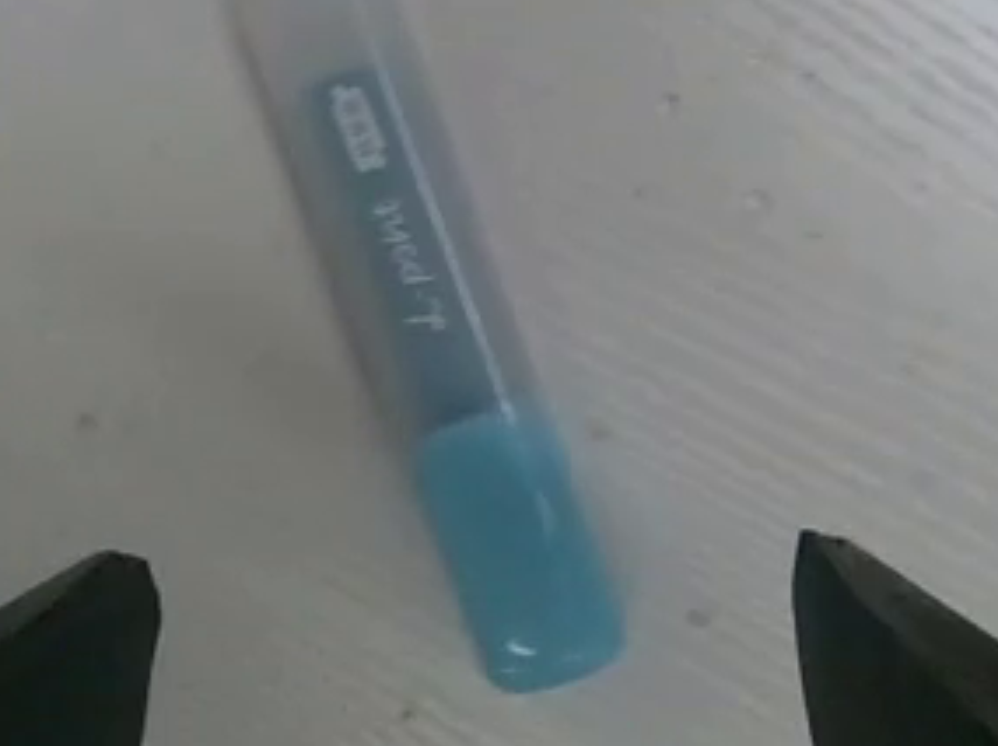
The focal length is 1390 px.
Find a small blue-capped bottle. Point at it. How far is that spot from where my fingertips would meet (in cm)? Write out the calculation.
Where the fingertips would meet: at (473, 574), depth ≈ 14.9 cm
Small blue-capped bottle: at (316, 15), depth ≈ 21.4 cm
Ahead = object depth − fingertip depth = 21.4 − 14.9 = 6.5 cm
Right of the fingertips ≈ -2.6 cm
Down from the fingertips ≈ -7.8 cm
Distance = √(ahead² + right² + down²) = √(6.5² + (-2.6)² + (-7.8)²) = 10.5 cm
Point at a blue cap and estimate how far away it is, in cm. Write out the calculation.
Pixel: (520, 544)
Edges: (474, 419), (567, 680)
Size in pixels = √((567 − 474)² + (680 − 419)²) = 277 px
True size ≈ 4.4 cm
Distance = focal length × true size ÷ size in pixels = 1390 × 4.4 ÷ 277 = 22.1 cm
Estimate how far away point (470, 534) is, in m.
0.211
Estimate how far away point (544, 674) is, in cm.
21.7
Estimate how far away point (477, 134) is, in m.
0.216
